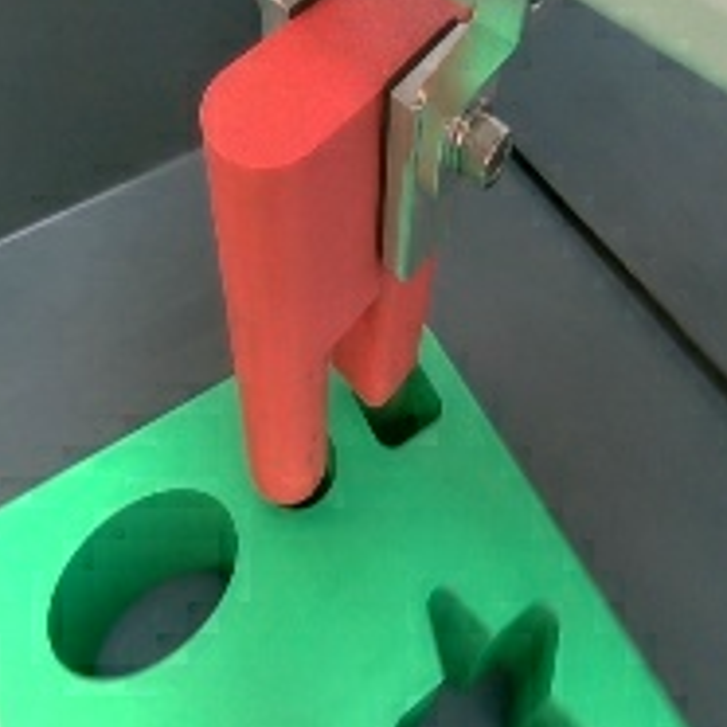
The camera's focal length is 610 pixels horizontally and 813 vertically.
What is the distance between the camera and the surface at [717, 459] (centimetres)? It's roughly 27.9 cm from the lens.
How far does the surface at [482, 232] lie from the point of view of this shot (centimetres)? It's about 33.0 cm away.
Report the depth value at the surface at [205, 232]. (Unit: centimetres) Approximately 31.2 cm.
The surface at [635, 377] closer than the surface at [353, 275]? No
In this image, is the surface at [236, 451] over 39 cm away from the camera? No
what is distance of the surface at [525, 506] to the camera
(Unit: centimetres) About 20.3 cm from the camera.
